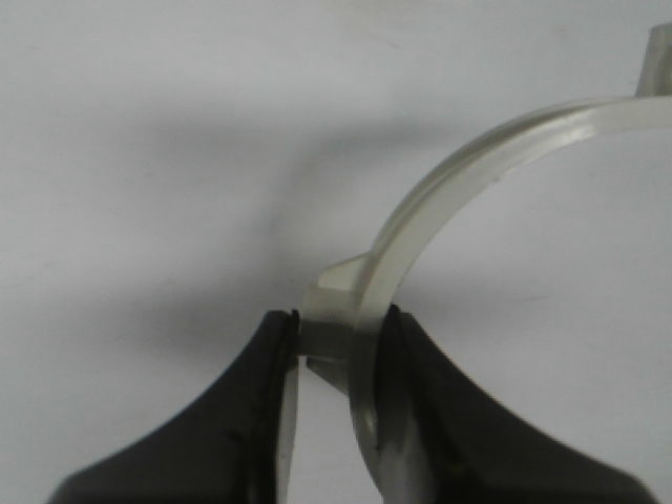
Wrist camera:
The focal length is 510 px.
nearer item, pixel (433, 119) vs pixel (13, 316): pixel (13, 316)
farther from viewpoint pixel (244, 141) vs pixel (246, 474): pixel (244, 141)
depth of pixel (74, 187): 19.7 cm
range to pixel (329, 217): 22.2 cm
